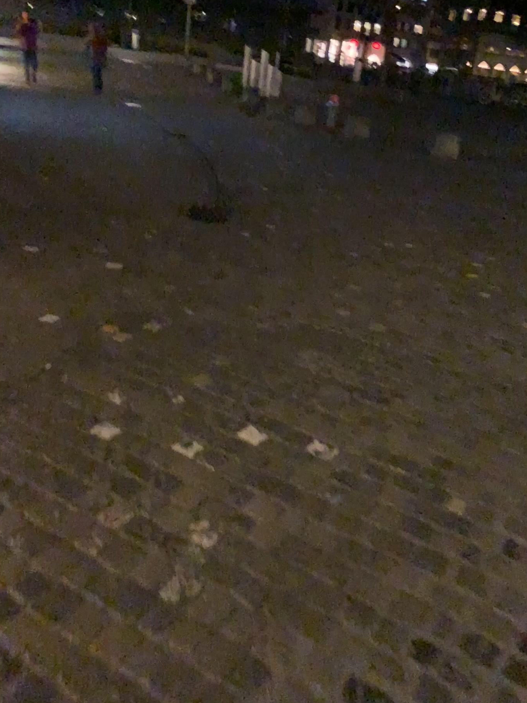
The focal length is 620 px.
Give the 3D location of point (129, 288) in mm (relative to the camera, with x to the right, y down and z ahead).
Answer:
(-813, -385, 3744)

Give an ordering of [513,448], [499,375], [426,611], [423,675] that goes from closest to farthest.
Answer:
[423,675] < [426,611] < [513,448] < [499,375]

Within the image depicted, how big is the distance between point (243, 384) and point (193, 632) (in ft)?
4.38

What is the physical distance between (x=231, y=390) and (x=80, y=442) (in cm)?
72

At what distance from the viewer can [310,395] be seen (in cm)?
269

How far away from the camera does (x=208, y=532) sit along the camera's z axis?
1.82 m

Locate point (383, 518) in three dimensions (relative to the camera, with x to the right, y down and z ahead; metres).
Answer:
(0.38, 0.53, 1.98)

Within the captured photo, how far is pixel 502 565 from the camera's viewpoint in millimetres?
1841

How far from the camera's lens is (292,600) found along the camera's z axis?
1.62 meters

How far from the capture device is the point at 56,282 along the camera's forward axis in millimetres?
3716

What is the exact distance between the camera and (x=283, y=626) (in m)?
1.54

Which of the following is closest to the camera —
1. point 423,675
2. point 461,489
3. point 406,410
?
point 423,675

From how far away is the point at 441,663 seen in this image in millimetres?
1489

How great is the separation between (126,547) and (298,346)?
1.66 metres

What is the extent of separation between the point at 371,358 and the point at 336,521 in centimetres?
134

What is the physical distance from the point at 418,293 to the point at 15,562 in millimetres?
3254

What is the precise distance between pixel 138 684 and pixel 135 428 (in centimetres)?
106

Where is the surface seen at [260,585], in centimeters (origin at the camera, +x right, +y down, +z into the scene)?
(-1, 62, 165)

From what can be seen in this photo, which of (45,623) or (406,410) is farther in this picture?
(406,410)

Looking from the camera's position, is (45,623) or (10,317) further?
(10,317)

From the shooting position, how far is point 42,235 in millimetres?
4581

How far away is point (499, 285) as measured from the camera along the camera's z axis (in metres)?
4.62

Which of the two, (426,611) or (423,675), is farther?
(426,611)
